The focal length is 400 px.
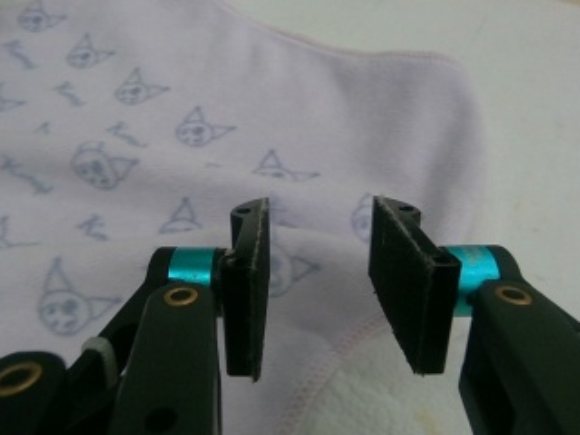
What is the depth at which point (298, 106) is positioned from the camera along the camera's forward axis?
213 mm

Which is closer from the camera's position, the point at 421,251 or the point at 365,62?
the point at 421,251

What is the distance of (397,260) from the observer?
0.089 metres

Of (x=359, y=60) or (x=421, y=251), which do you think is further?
(x=359, y=60)

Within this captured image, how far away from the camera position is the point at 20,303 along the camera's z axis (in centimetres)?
14.6

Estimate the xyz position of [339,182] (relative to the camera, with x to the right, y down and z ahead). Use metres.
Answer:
(0.023, -0.016, 0.183)

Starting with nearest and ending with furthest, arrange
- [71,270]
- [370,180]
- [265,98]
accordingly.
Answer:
[71,270] < [370,180] < [265,98]

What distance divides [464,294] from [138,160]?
159mm

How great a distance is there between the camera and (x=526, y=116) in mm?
212

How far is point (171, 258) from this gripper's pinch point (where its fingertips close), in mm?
44

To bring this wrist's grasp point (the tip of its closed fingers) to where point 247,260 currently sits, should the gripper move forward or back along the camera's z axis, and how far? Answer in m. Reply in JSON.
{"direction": "back", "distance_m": 0.036}

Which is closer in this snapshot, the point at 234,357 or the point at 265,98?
the point at 234,357

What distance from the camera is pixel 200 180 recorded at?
182mm

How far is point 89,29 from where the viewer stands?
0.252 m

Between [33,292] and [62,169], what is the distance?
0.216 ft

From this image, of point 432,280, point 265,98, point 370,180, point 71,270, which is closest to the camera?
point 432,280

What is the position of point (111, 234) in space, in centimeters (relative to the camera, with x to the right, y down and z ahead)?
(-7.8, 0.7, 16.9)

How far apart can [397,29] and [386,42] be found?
19 mm

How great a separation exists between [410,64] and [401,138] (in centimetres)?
5.3

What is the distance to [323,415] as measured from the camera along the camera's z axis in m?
0.128

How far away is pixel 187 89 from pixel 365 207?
0.124 metres

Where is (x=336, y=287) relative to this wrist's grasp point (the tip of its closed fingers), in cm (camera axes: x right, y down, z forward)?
(1.1, 2.0, 3.5)

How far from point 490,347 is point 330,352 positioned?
0.268 feet

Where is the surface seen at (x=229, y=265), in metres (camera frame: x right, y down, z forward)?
(-0.012, 0.009, 0.075)

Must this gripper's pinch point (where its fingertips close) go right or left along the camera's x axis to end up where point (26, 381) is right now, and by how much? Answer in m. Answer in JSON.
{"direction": "left", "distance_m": 0.043}

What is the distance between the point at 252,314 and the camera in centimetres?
7.5

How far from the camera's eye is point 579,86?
227 mm
